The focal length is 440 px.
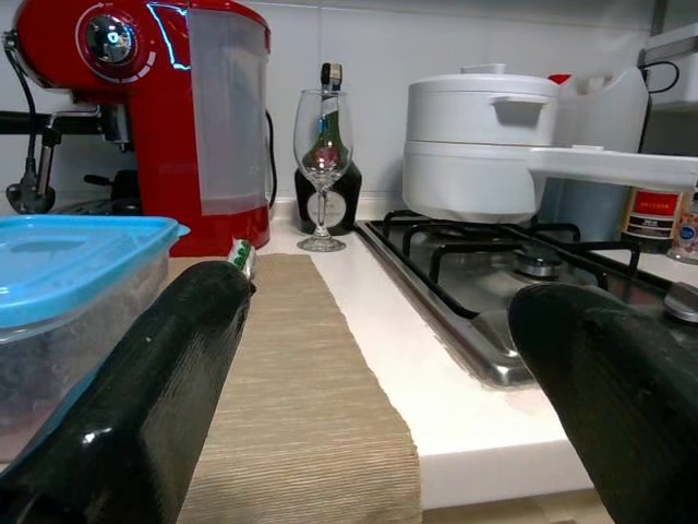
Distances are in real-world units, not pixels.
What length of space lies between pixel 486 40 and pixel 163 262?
66.5 cm

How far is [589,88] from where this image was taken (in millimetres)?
628

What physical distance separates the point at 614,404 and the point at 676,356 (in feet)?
0.04

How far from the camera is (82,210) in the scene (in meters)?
0.55

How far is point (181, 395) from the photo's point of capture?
0.218ft

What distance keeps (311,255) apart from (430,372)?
0.28 metres

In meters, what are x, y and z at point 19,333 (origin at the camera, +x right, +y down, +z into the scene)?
(-0.118, 0.028, 0.158)

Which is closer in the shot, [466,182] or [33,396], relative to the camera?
[33,396]

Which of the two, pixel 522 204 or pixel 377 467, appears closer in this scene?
pixel 377 467

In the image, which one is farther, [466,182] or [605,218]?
[605,218]

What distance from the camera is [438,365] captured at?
287mm

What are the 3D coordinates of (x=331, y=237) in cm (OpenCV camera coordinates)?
(-2.1, -2.5, 59.0)

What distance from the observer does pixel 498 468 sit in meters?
0.22

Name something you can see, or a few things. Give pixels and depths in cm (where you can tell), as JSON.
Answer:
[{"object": "white pot", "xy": [479, 149], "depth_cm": 50.0}, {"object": "wine glass", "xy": [323, 153]}]

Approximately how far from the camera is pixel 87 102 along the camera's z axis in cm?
47.2

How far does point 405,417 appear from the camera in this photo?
0.23m

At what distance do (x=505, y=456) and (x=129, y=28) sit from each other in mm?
480

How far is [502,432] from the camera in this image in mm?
225
